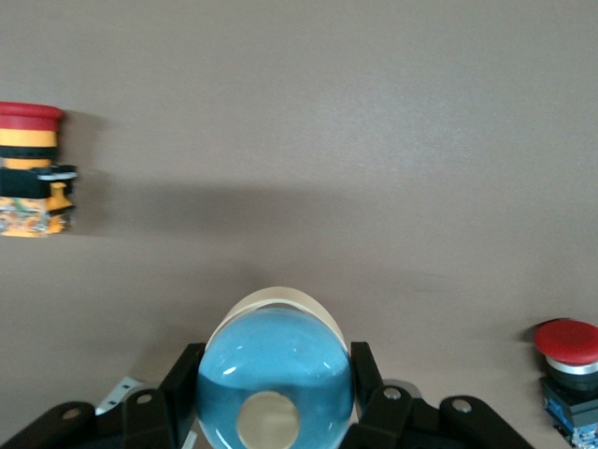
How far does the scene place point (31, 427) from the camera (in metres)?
0.098

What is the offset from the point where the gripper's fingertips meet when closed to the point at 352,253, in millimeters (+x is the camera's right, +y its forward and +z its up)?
(44, 72, 42)

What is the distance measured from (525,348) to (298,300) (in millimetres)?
185

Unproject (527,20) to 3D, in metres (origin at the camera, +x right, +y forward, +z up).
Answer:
(0.134, 0.212, 0.121)

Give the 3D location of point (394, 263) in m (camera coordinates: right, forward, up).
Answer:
(0.061, 0.236, -0.024)

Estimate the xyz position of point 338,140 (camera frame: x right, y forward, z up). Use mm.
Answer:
(23, 225, 53)

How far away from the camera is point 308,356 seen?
125mm

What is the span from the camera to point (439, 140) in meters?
0.224

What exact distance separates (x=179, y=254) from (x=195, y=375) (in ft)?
0.379

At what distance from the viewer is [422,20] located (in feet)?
0.698

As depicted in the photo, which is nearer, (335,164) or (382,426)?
(382,426)

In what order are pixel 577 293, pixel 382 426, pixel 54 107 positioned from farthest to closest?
1. pixel 577 293
2. pixel 54 107
3. pixel 382 426

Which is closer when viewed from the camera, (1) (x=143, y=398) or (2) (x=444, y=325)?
(1) (x=143, y=398)

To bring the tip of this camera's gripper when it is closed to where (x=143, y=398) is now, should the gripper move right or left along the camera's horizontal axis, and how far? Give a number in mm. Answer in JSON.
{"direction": "left", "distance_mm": 38}

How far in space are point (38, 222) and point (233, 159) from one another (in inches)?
4.69

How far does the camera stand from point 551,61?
215mm

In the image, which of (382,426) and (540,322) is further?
(540,322)

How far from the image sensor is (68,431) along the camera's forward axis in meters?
0.096

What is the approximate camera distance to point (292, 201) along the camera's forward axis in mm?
231

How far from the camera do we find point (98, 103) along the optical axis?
0.224 m

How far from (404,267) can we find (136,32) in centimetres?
22.2

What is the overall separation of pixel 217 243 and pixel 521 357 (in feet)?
0.722

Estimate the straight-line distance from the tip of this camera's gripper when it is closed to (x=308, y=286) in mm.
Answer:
80

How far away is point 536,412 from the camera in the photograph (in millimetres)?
251

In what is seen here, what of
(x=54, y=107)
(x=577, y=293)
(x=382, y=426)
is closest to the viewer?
(x=382, y=426)

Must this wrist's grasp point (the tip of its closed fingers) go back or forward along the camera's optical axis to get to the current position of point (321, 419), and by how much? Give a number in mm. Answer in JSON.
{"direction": "back", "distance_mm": 41}

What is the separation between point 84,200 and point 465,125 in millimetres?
247
